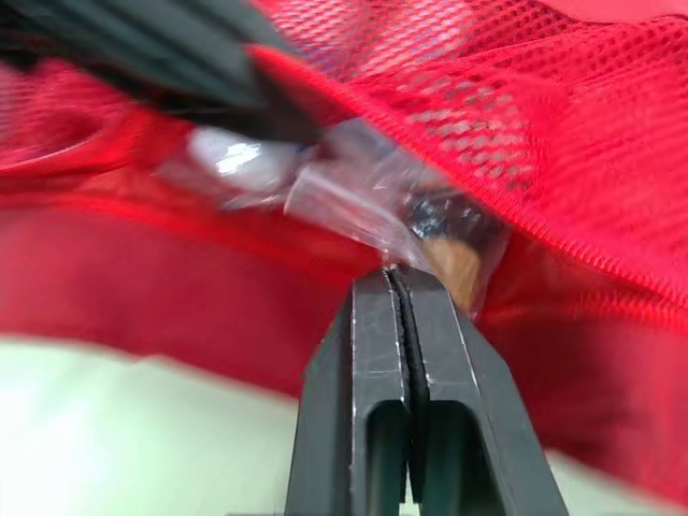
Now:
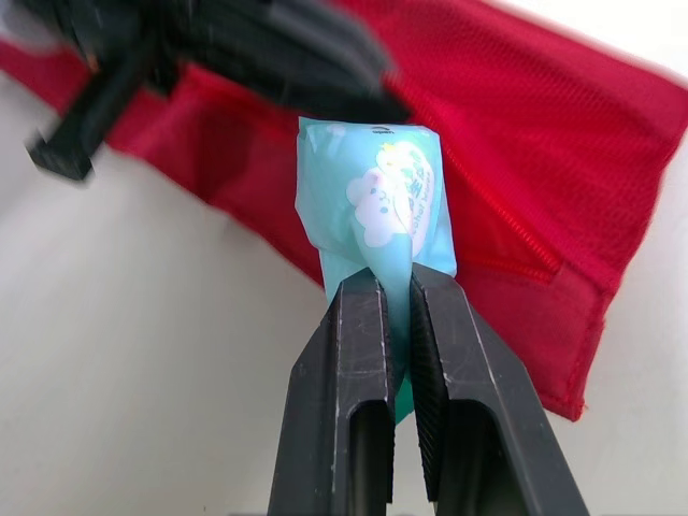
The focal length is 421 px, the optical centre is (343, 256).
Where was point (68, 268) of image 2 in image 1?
out of view
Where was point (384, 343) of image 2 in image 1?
on the gripper
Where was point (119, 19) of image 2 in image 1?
out of view
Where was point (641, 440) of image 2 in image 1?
out of view
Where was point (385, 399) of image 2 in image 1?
on the gripper
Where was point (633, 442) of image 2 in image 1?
out of view
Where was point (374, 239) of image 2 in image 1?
moved
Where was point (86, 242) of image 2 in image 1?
out of view
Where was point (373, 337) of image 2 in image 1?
on the gripper
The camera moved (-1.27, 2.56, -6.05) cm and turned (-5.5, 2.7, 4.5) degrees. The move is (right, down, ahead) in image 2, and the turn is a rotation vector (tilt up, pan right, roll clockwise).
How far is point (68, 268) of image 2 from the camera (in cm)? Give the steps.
Match in image 1: out of view, so can't triangulate
Estimated depth ≈ 16.8 cm
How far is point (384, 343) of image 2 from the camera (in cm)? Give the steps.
Match in image 1: it moves with the camera, so can't triangulate
Estimated depth ≈ 6.5 cm
